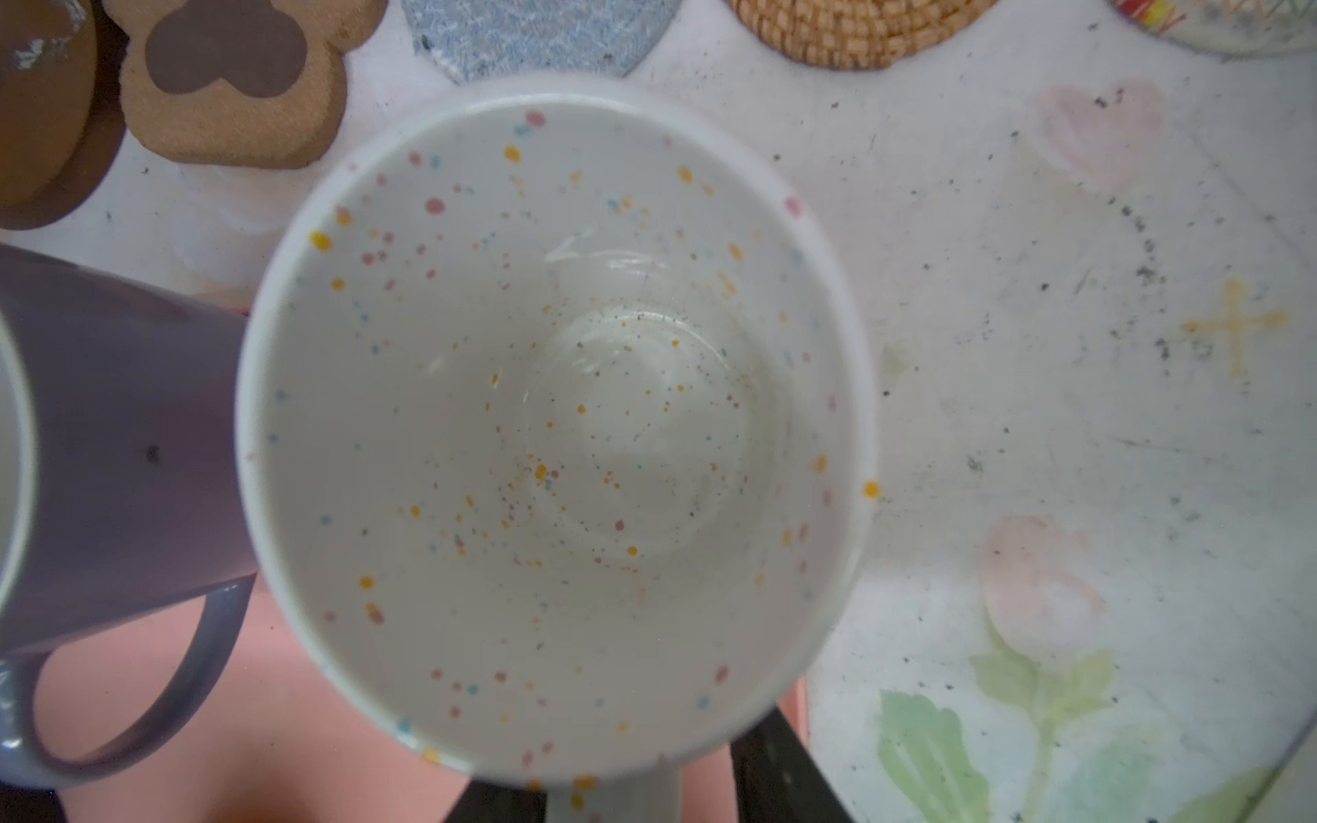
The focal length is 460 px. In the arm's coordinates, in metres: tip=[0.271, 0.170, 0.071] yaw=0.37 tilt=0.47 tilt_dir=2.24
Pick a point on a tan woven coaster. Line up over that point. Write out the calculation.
Tan woven coaster: at (825, 32)
Where the gripper would land: (675, 589)
Offset right in the image ≈ 0.046 m
Offset up in the image ≈ 0.165 m
Image right, in the arm's axes = (cos(yaw), sin(yaw)) = (cos(0.37), sin(0.37)) = (0.932, 0.362)
Image up, in the arm's axes = (-sin(yaw), cos(yaw)) = (-0.362, 0.932)
Move = offset right × image right + offset up × image up = 0.046 × (0.932, 0.362) + 0.165 × (-0.362, 0.932) = (-0.017, 0.170) m
Target = tip + move = (0.271, 0.170) + (-0.017, 0.170) = (0.254, 0.340) m
Distance to move = √((-0.017)² + 0.170²) = 0.171 m
Lined up before the move (within 0.02 m)? 0.171 ≥ 0.02, so no
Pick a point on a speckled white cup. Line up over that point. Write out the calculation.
Speckled white cup: at (560, 409)
Where the gripper would land: (675, 589)
Offset right in the image ≈ -0.034 m
Offset up in the image ≈ 0.055 m
Image right, in the arm's axes = (cos(yaw), sin(yaw)) = (cos(0.37), sin(0.37)) = (0.932, 0.362)
Image up, in the arm's axes = (-sin(yaw), cos(yaw)) = (-0.362, 0.932)
Move = offset right × image right + offset up × image up = -0.034 × (0.932, 0.362) + 0.055 × (-0.362, 0.932) = (-0.052, 0.039) m
Target = tip + move = (0.271, 0.170) + (-0.052, 0.039) = (0.219, 0.209) m
Distance to move = √((-0.052)² + 0.039²) = 0.065 m
Lined up before the move (within 0.02 m)? 0.065 ≥ 0.02, so no
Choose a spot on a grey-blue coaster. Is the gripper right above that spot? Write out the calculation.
Grey-blue coaster: at (487, 38)
Where the gripper would land: (675, 589)
Offset right in the image ≈ -0.064 m
Offset up in the image ≈ 0.173 m
Image right, in the arm's axes = (cos(yaw), sin(yaw)) = (cos(0.37), sin(0.37)) = (0.932, 0.362)
Image up, in the arm's axes = (-sin(yaw), cos(yaw)) = (-0.362, 0.932)
Move = offset right × image right + offset up × image up = -0.064 × (0.932, 0.362) + 0.173 × (-0.362, 0.932) = (-0.122, 0.138) m
Target = tip + move = (0.271, 0.170) + (-0.122, 0.138) = (0.149, 0.308) m
Distance to move = √((-0.122)² + 0.138²) = 0.184 m
Lined up (within 0.02 m)? 0.184 ≥ 0.02, so no
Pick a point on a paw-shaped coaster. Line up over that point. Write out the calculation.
Paw-shaped coaster: at (235, 81)
Where the gripper would land: (675, 589)
Offset right in the image ≈ -0.160 m
Offset up in the image ≈ 0.166 m
Image right, in the arm's axes = (cos(yaw), sin(yaw)) = (cos(0.37), sin(0.37)) = (0.932, 0.362)
Image up, in the arm's axes = (-sin(yaw), cos(yaw)) = (-0.362, 0.932)
Move = offset right × image right + offset up × image up = -0.160 × (0.932, 0.362) + 0.166 × (-0.362, 0.932) = (-0.209, 0.097) m
Target = tip + move = (0.271, 0.170) + (-0.209, 0.097) = (0.062, 0.267) m
Distance to move = √((-0.209)² + 0.097²) = 0.230 m
Lined up before the move (within 0.02 m)? 0.230 ≥ 0.02, so no
